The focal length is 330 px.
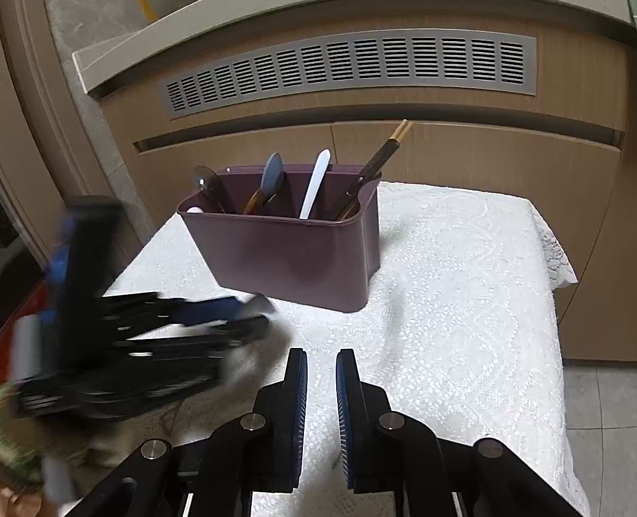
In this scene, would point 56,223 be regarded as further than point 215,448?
Yes

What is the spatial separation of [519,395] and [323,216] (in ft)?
0.800

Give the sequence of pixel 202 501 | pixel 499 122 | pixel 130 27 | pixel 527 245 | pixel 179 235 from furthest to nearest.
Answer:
pixel 130 27 > pixel 179 235 > pixel 499 122 > pixel 527 245 > pixel 202 501

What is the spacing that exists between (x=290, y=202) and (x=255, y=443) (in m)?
0.276

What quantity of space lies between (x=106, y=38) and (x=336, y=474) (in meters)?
0.880

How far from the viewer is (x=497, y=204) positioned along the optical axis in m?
0.389

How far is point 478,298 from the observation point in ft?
0.930

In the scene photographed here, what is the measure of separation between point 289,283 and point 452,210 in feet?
0.775

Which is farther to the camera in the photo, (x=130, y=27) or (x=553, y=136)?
(x=130, y=27)

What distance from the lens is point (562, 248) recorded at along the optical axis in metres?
0.425

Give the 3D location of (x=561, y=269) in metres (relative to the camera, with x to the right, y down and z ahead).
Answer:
(0.361, 0.012, 0.386)

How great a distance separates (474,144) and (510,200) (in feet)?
0.301

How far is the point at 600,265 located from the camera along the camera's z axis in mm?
411

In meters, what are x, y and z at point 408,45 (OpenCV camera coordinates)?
(0.112, -0.270, 0.335)

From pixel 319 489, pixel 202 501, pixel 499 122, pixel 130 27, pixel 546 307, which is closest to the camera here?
pixel 202 501

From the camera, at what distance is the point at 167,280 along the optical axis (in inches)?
15.43

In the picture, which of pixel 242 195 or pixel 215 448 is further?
pixel 242 195

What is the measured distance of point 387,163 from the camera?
0.464 metres

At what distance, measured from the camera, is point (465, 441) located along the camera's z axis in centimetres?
18.8

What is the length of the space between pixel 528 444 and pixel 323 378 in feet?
0.569

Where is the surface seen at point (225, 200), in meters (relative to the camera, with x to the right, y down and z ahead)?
(-0.103, -0.065, 0.348)

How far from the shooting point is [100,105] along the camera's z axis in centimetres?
54.2

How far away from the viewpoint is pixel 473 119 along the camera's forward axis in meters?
0.377
